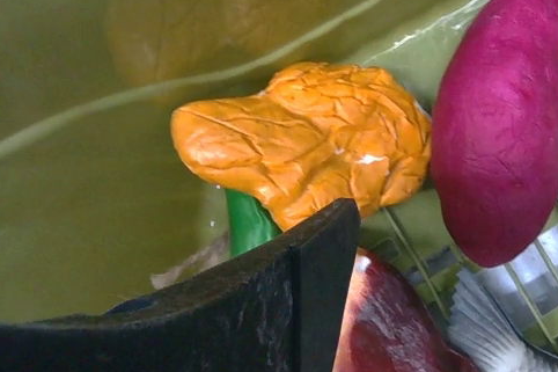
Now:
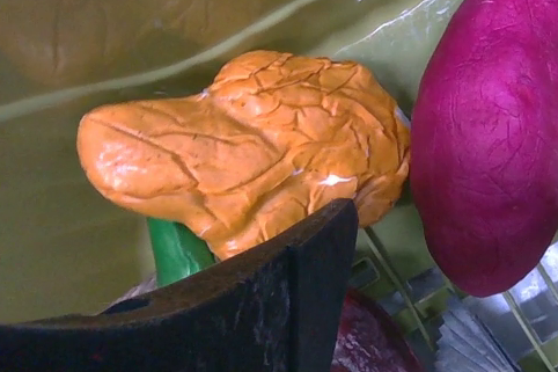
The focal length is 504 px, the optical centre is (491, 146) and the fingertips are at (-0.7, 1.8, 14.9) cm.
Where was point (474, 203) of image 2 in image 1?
[484, 180]
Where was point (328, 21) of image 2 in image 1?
[362, 33]
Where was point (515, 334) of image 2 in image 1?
[519, 307]
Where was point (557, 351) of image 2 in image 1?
[555, 324]
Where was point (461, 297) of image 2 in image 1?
[471, 268]
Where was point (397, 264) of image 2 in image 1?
[416, 246]
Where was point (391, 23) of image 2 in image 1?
[414, 36]
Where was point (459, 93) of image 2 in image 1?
[471, 90]
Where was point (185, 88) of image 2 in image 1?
[246, 86]
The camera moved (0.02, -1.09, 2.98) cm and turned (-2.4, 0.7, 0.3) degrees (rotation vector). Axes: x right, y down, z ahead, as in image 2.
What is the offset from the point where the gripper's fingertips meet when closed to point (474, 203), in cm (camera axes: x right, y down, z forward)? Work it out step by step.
Same point in image 1: (484, 180)
Lens distortion: small
Corrected for the turn = (484, 180) rotated by (2.4, -0.7, -0.3) degrees = (478, 159)
Parallax in y = 159 - 203 = -44 px
Pixels from centre = 159 - 146 = 13 px
Depth = (focal length * move down - pixels from centre * move ahead) / parallax = (504 * (-1.09) - 13 * 2.98) / (-44) = (-549.36 - 38.74) / (-44) = -588.1 / (-44) = 13.4 cm
Right of the camera = (x - centre x) * depth / focal length = (474 - 491) * 13.4 / 504 = -0.5 cm
Down from the camera = (y - centre y) * depth / focal length = (203 - 146) * 13.4 / 504 = 1.5 cm
From the fingertips = (right, down, depth) - fingertips = (-0.5, 1.5, 13.4) - (-0.7, 1.8, 14.9) = (0.2, -0.3, -1.5) cm
Is that point where the fingertips would close? maybe
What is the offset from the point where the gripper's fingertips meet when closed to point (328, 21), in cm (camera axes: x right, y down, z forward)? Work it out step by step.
Same point in image 1: (362, 33)
Lens distortion: small
Corrected for the turn = (362, 33) rotated by (2.4, -0.7, -0.3) degrees = (353, 11)
Parallax in x = 353 - 328 = 25 px
Pixels from centre = 353 - 491 = -138 px
Depth = (focal length * move right - pixels from centre * move ahead) / parallax = (504 * 0.02 - (-138) * 2.98) / 25 = (10.08 - (-411.24)) / 25 = 421.32 / 25 = 16.9 cm
Right of the camera = (x - centre x) * depth / focal length = (328 - 491) * 16.9 / 504 = -5.5 cm
Down from the camera = (y - centre y) * depth / focal length = (21 - 146) * 16.9 / 504 = -4.2 cm
From the fingertips = (right, down, depth) - fingertips = (-5.5, -4.2, 16.9) - (-0.7, 1.8, 14.9) = (-4.8, -6.0, 2.0) cm
Is that point where the fingertips would close? no
